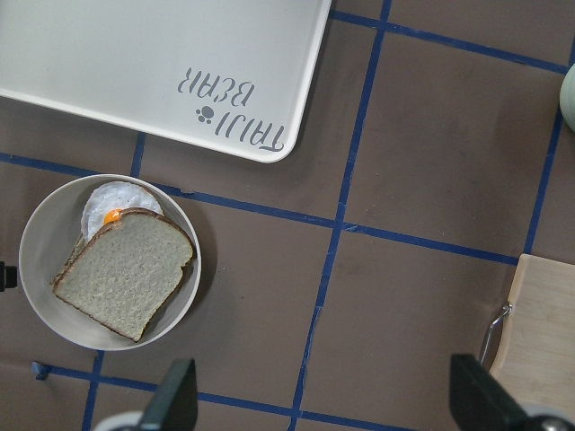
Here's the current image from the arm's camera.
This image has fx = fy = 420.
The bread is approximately 103mm in width.
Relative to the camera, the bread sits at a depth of 460mm.
